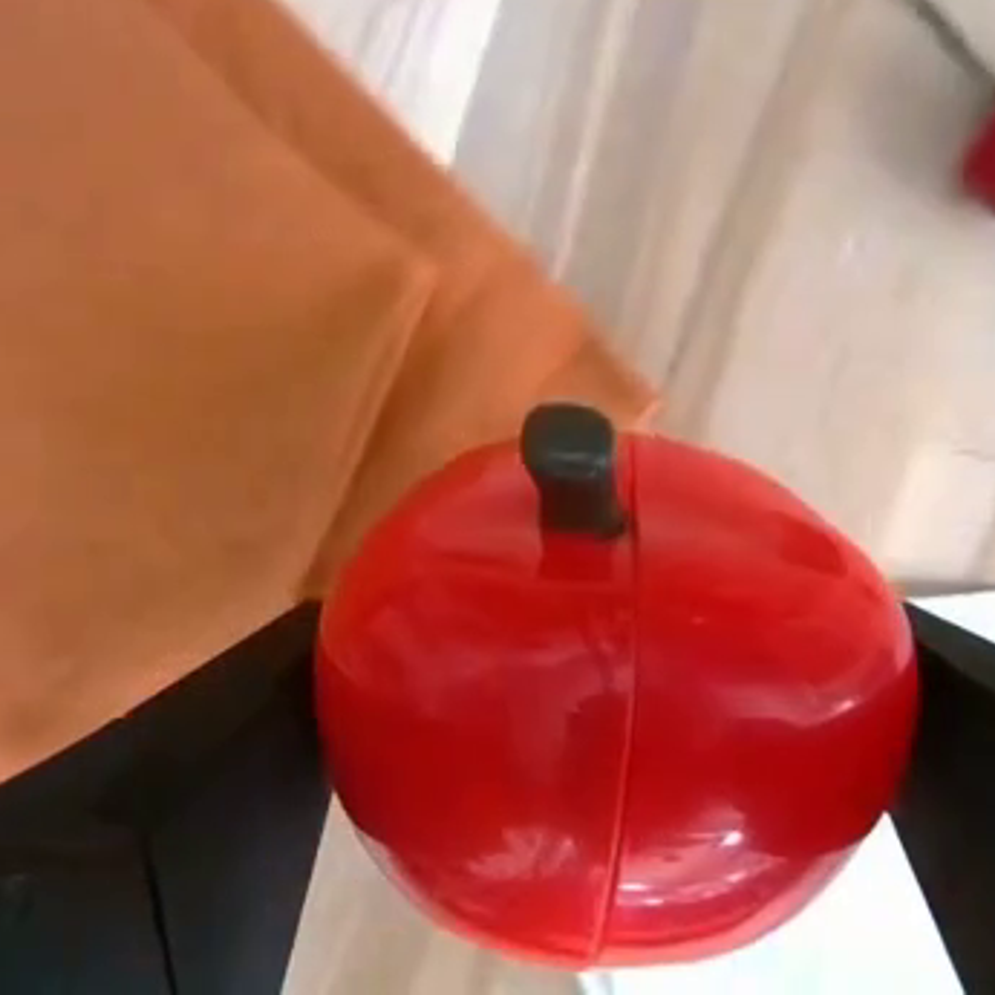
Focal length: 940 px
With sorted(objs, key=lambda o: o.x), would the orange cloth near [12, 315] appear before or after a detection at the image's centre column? before
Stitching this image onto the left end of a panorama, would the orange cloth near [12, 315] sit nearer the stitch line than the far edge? no
